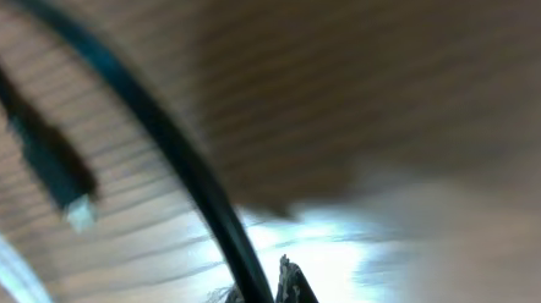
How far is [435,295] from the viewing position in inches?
4.81

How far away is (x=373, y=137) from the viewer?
11.2cm

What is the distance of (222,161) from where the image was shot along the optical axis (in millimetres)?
117

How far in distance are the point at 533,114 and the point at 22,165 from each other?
0.492 feet

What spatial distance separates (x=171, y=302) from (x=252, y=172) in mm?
54

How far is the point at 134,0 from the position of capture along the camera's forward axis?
0.356 ft

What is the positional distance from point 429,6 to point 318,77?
0.107ft

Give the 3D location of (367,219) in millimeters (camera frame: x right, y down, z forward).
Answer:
(29, 20, 118)

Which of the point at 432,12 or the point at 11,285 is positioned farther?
the point at 11,285

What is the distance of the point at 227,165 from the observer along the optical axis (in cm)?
11.8

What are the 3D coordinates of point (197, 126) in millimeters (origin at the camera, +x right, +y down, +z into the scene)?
(-21, -7, 116)

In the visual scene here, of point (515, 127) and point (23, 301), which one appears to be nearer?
point (515, 127)

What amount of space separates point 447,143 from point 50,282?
0.135 metres

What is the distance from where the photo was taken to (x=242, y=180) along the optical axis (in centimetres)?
11.8

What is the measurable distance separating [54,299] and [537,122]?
0.161 metres

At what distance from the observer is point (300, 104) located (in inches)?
4.40

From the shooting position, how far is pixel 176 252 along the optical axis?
126 millimetres

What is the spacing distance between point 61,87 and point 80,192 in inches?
1.29

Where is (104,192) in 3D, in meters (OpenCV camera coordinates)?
(-0.052, 0.013, 0.123)

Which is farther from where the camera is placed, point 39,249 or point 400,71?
point 39,249

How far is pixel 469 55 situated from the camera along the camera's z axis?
105 millimetres
